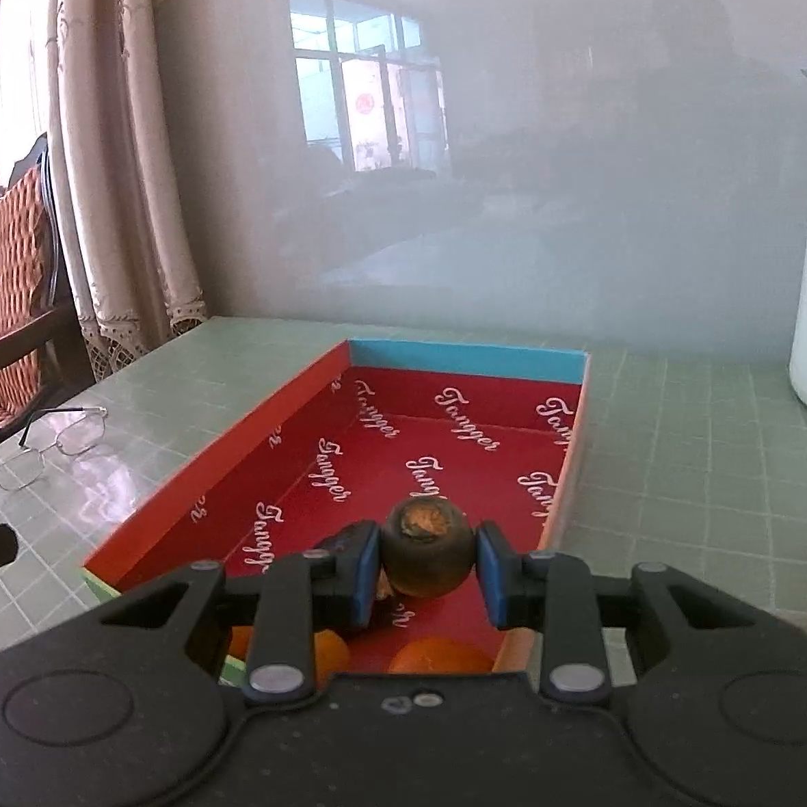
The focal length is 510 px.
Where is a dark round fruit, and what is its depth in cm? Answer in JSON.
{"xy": [425, 548], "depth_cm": 12.3}
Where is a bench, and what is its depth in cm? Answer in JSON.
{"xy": [680, 441], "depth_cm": 30.0}
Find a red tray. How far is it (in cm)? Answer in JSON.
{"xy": [277, 448], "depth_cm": 29.0}
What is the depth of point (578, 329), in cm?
47.2
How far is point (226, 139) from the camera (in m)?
0.56
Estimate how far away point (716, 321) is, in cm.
39.8
